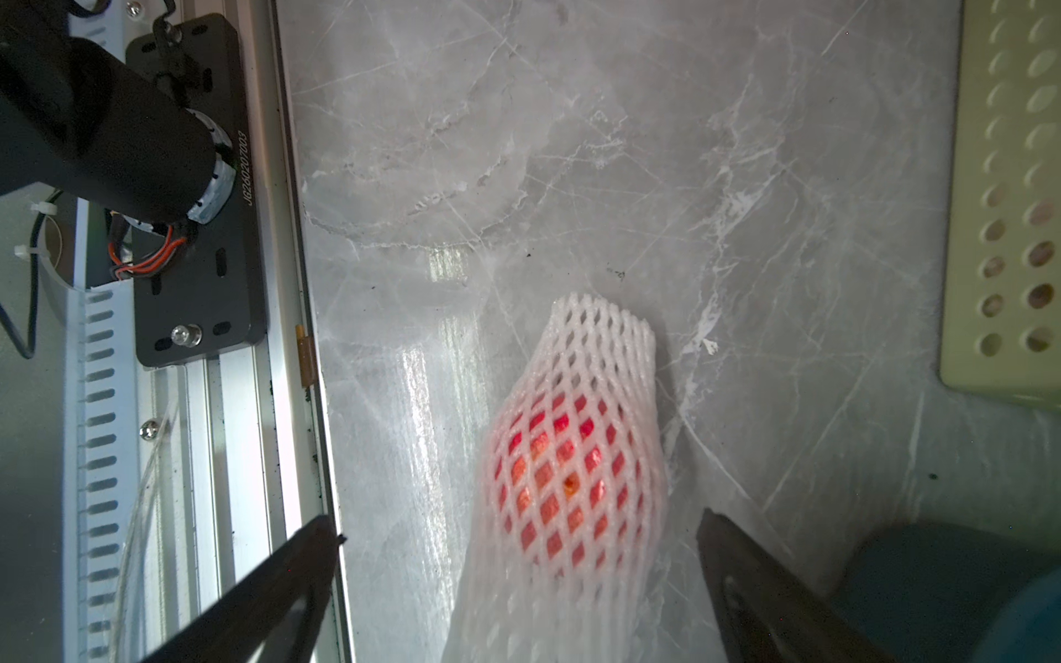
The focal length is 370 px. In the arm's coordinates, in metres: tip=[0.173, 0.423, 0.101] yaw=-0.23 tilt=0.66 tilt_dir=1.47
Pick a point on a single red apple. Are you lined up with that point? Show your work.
Single red apple: at (565, 479)
Where the gripper would land if lowered straight down: (532, 495)
Error right in the image ≈ 0.012 m
Error up in the image ≈ 0.005 m
Image right, in the arm's axes = (cos(yaw), sin(yaw)) = (cos(-0.23), sin(-0.23)) = (0.974, -0.228)
Image up, in the arm's axes = (-sin(yaw), cos(yaw)) = (0.228, 0.974)
Move = error right × image right + error up × image up = 0.012 × (0.974, -0.228) + 0.005 × (0.228, 0.974) = (0.013, 0.002) m
New position = tip + move = (0.173, 0.423) + (0.013, 0.002) = (0.186, 0.425) m
Distance to move = √(0.013² + 0.002²) = 0.013 m
Lined up (within 0.02 m)? 0.013 < 0.02, so yes
